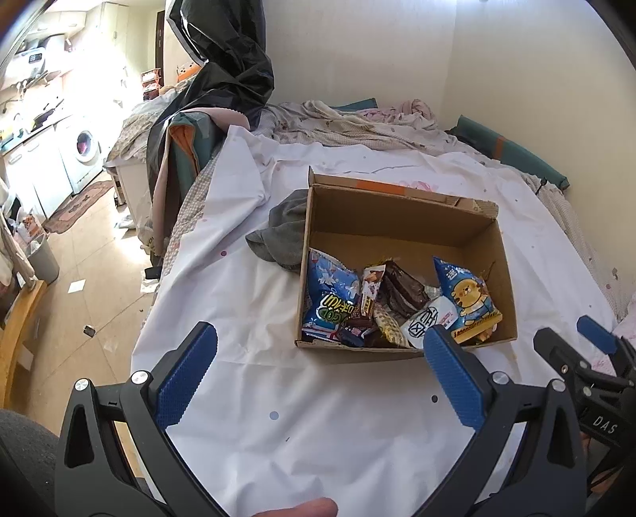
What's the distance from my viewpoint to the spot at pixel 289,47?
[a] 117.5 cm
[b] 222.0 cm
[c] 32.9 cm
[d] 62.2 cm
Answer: a
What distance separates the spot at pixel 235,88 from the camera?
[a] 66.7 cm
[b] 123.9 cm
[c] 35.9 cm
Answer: a
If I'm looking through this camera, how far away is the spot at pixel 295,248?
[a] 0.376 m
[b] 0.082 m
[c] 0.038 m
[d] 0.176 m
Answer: a
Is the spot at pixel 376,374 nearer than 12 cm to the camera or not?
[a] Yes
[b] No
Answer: b
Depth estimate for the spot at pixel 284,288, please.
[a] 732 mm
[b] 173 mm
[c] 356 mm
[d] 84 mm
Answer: c
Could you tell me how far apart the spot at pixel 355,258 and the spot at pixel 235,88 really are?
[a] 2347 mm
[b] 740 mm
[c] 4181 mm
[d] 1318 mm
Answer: b
